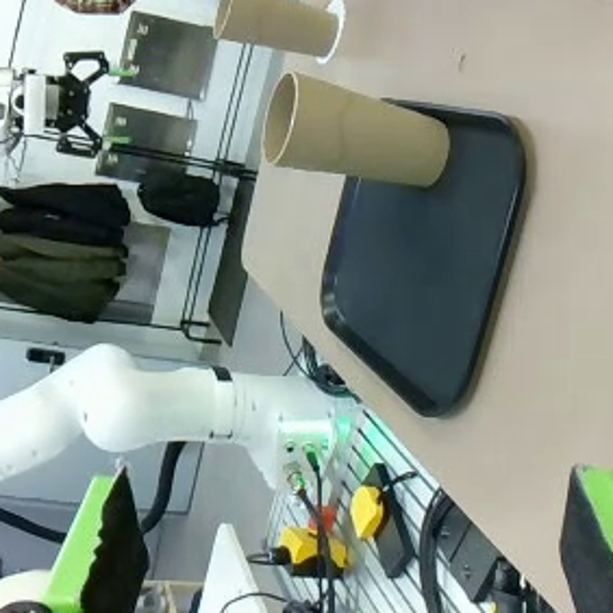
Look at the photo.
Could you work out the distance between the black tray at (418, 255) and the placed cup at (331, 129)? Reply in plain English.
The distance from the black tray at (418, 255) to the placed cup at (331, 129) is 15.8 centimetres.
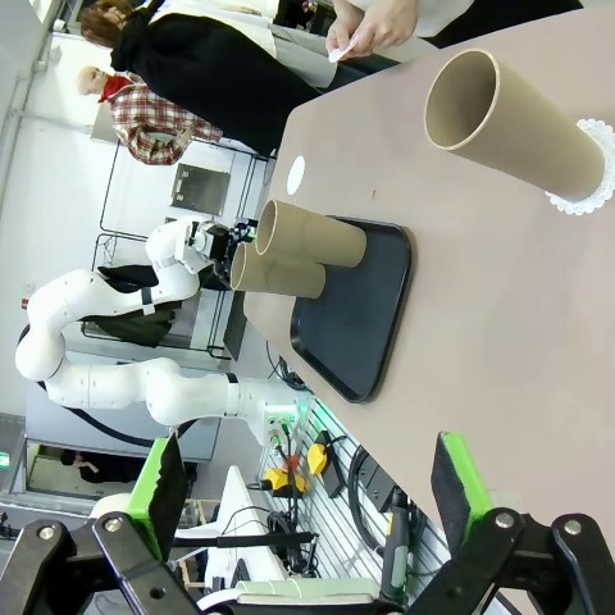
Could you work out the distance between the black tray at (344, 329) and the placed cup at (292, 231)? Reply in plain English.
The distance from the black tray at (344, 329) to the placed cup at (292, 231) is 18.8 centimetres.
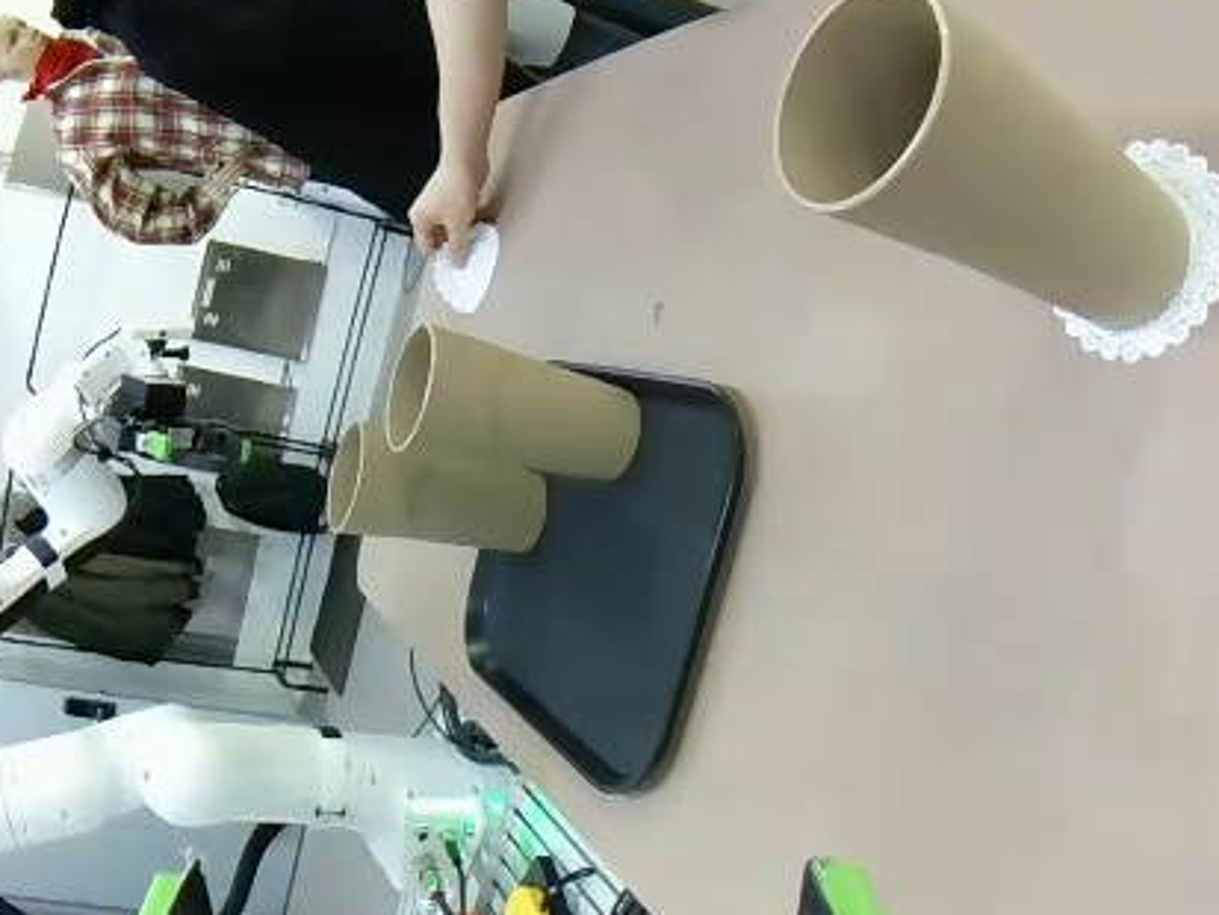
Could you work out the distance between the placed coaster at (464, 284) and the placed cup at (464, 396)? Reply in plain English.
The distance from the placed coaster at (464, 284) to the placed cup at (464, 396) is 49.4 centimetres.
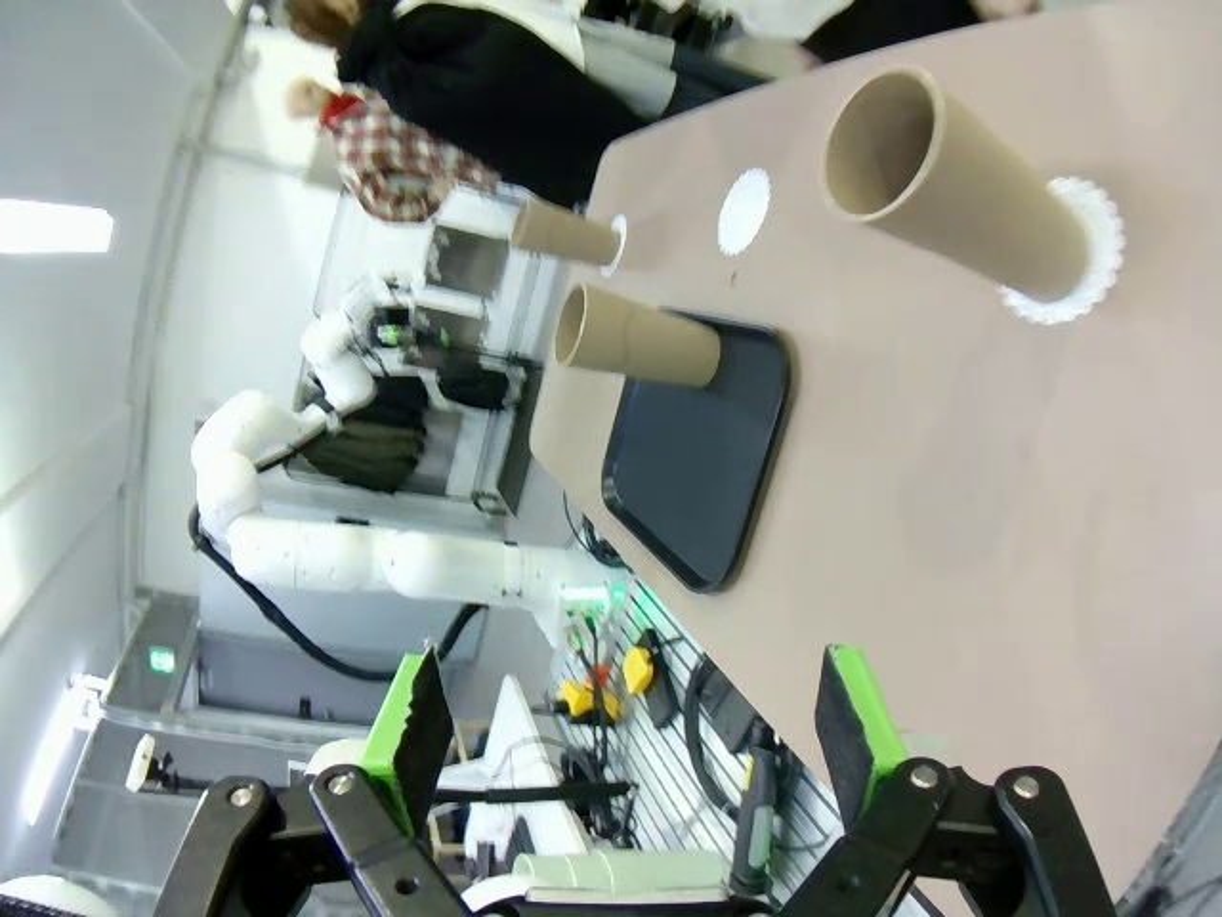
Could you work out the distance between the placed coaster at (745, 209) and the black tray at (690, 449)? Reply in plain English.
The distance from the placed coaster at (745, 209) to the black tray at (690, 449) is 27.0 centimetres.
